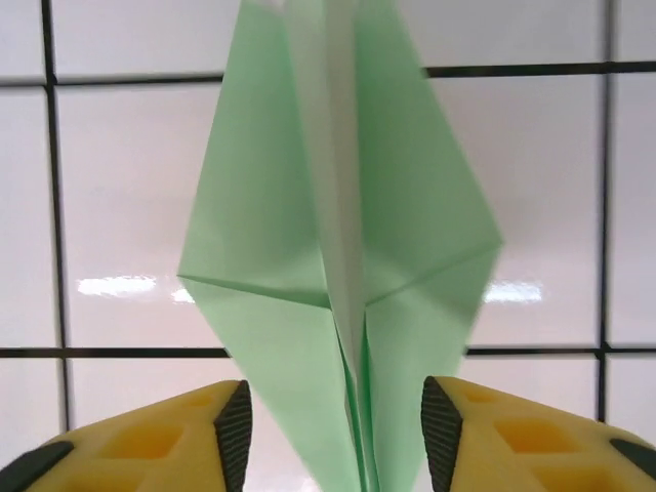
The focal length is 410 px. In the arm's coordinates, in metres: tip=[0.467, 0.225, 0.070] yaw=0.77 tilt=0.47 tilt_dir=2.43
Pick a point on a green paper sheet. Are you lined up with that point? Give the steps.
Green paper sheet: at (342, 245)
Going straight down, the gripper lands at: (341, 351)
Gap right in the picture ≈ 0.002 m
Gap up in the picture ≈ 0.036 m
Picture right, in the arm's axes = (cos(yaw), sin(yaw)) = (cos(0.77), sin(0.77)) = (0.718, 0.696)
Picture up, in the arm's axes = (-sin(yaw), cos(yaw)) = (-0.696, 0.718)
Move = gap right × picture right + gap up × picture up = 0.002 × (0.718, 0.696) + 0.036 × (-0.696, 0.718) = (-0.024, 0.027) m
Target = tip + move = (0.467, 0.225) + (-0.024, 0.027) = (0.443, 0.252) m
Distance to move = √((-0.024)² + 0.027²) = 0.036 m
Lined up (within 0.02 m)? 0.036 ≥ 0.02, so no
